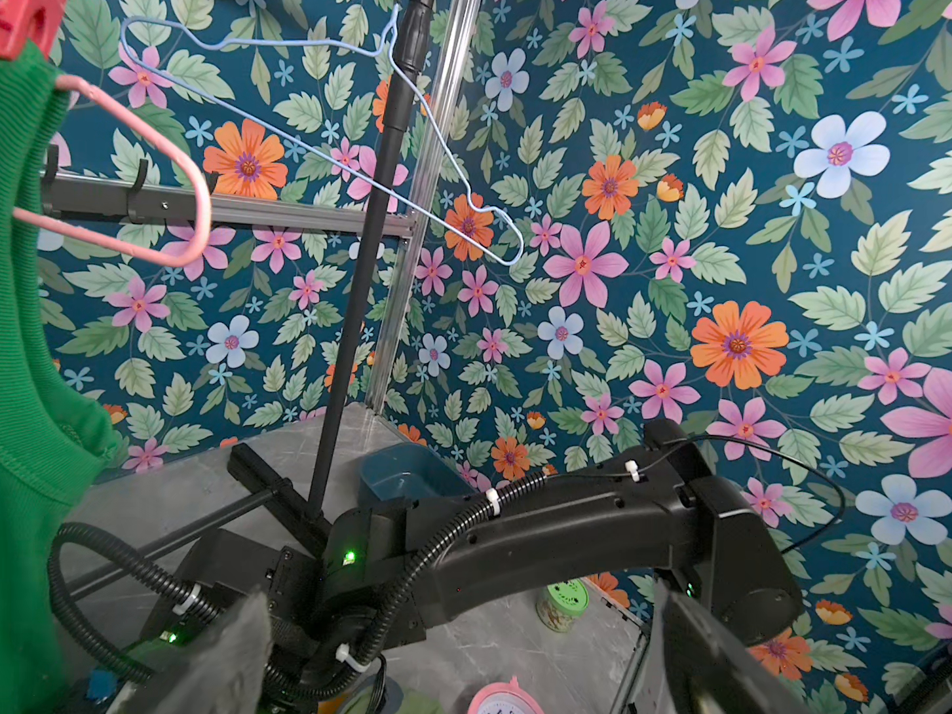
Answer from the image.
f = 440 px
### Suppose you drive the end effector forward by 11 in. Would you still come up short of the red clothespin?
No.

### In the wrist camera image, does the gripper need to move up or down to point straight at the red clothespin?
up

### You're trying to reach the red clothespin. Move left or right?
left

